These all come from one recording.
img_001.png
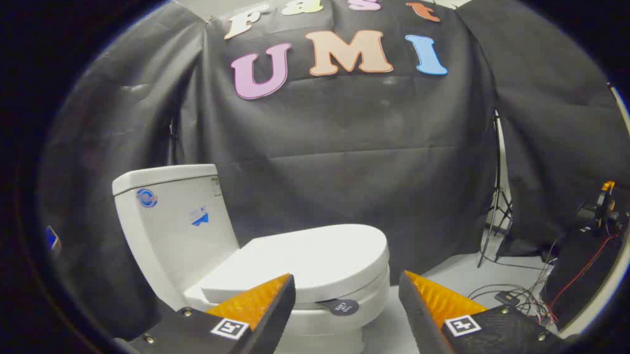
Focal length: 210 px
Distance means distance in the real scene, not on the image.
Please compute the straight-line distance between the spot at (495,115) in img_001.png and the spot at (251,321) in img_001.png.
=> 120.4 centimetres
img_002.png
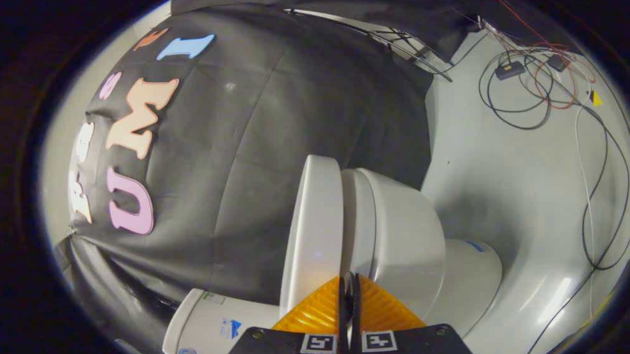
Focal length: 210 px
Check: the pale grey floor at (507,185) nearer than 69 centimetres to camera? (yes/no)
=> Yes
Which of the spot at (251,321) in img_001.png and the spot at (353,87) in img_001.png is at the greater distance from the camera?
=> The spot at (353,87) in img_001.png
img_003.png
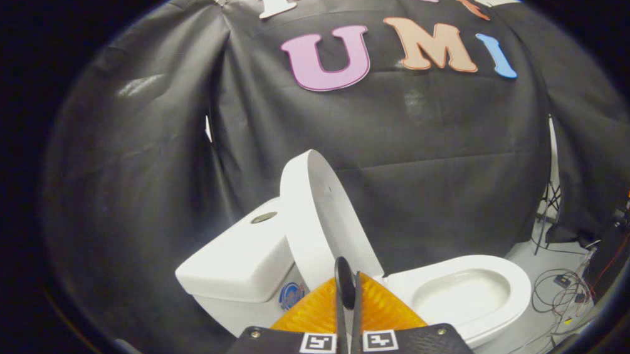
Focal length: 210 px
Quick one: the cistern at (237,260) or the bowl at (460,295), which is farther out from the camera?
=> The bowl
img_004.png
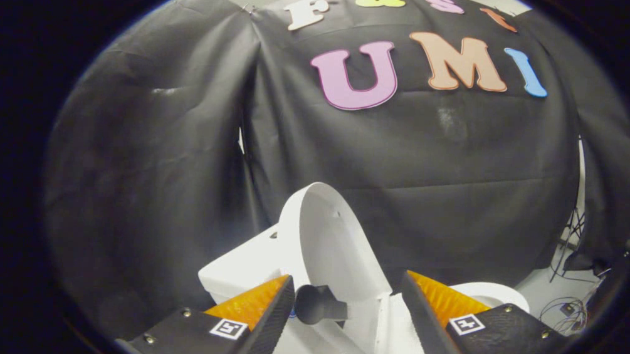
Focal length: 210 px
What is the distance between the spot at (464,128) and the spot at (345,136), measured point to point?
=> 42.8 centimetres
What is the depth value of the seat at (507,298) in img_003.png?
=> 21.9 centimetres
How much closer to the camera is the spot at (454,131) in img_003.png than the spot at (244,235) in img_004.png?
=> 13.7 centimetres
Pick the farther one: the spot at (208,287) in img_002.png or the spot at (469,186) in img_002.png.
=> The spot at (208,287) in img_002.png
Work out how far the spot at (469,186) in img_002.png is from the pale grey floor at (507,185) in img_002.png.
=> 13.8 centimetres
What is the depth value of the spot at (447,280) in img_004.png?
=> 59.2 centimetres
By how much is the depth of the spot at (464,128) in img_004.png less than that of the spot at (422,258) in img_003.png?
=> 14.4 centimetres
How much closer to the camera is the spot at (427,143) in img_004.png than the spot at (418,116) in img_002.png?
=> 10.7 centimetres
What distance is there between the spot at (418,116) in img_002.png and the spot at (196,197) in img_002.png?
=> 92.0 centimetres
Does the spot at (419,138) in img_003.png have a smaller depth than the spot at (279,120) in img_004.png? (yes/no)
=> Yes
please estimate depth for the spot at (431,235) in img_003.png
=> 67.6 centimetres
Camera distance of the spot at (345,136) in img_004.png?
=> 70.8 centimetres
